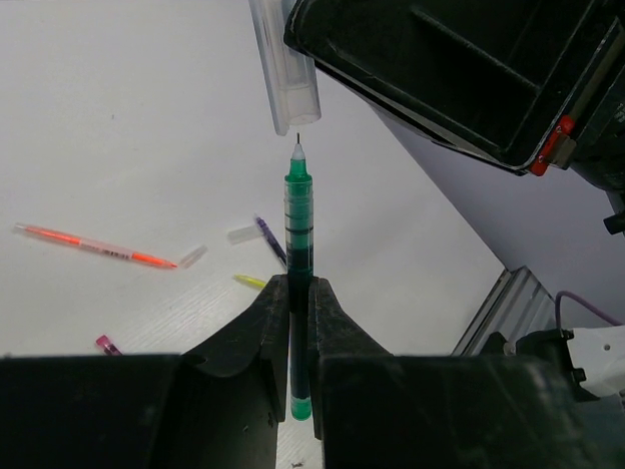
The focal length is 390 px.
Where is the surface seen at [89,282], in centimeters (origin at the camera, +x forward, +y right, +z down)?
(36.6, -20.9, 4.5)

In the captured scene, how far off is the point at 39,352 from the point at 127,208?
6.35 inches

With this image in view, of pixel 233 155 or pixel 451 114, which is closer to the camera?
pixel 451 114

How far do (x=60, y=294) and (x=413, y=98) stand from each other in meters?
0.358

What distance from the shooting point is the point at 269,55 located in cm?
11.2

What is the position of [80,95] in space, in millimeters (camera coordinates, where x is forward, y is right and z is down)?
(457, -270, -162)

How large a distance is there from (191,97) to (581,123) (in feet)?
1.668

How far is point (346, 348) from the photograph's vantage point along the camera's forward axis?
80 millimetres

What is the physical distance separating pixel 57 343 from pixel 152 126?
10.83 inches

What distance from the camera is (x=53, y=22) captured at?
19.27 inches

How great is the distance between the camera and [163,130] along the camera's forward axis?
0.493 metres

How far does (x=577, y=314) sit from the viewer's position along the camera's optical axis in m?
0.715

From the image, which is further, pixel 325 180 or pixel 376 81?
pixel 325 180

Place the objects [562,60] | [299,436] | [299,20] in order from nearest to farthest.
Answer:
[299,20]
[562,60]
[299,436]

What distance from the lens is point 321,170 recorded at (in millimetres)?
599

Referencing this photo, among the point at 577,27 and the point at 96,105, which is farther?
the point at 96,105

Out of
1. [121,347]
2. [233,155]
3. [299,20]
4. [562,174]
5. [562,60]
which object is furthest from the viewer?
[562,174]

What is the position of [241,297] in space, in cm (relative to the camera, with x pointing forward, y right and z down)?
(43.5, -7.8, 7.0)

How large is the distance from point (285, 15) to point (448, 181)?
0.721 metres

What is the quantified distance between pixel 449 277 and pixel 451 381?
0.634 m

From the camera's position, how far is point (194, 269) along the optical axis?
1.393ft

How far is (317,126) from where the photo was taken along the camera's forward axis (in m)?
0.647

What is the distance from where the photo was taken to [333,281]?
1.668 feet
